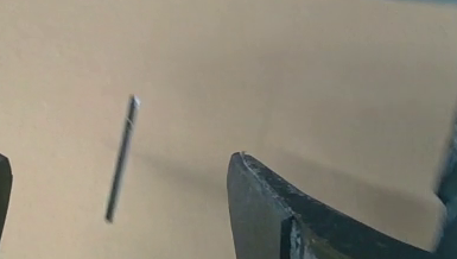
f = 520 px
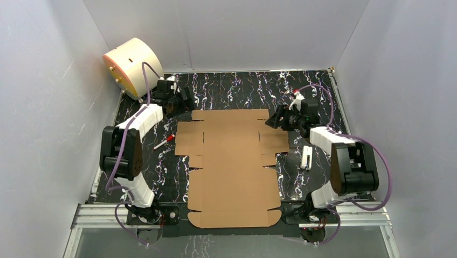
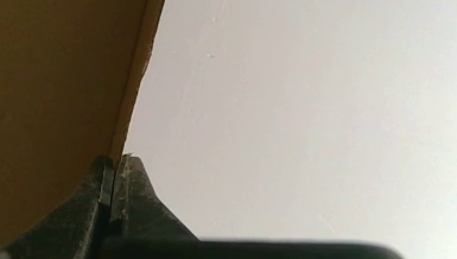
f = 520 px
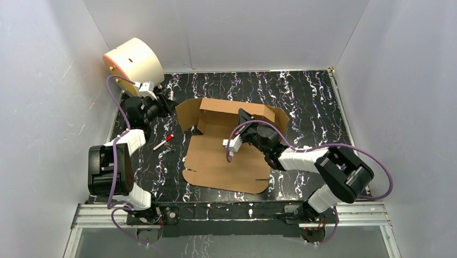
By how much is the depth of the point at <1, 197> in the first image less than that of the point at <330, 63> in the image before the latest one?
481 mm

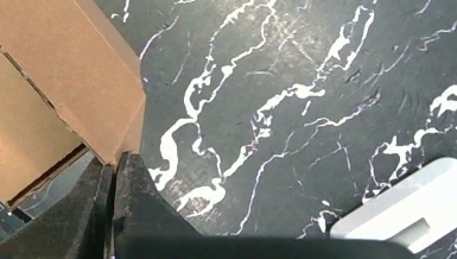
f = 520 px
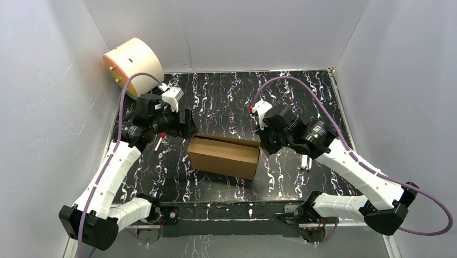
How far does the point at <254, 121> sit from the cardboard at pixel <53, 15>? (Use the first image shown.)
Approximately 117 mm

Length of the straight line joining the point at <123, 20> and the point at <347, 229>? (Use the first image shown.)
Approximately 166 mm

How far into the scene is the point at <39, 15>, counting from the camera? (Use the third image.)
Approximately 175 mm

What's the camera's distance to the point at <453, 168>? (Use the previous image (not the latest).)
Approximately 384 mm

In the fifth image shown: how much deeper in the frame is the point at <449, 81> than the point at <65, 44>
Approximately 244 mm

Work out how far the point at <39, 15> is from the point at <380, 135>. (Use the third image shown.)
Approximately 535 mm

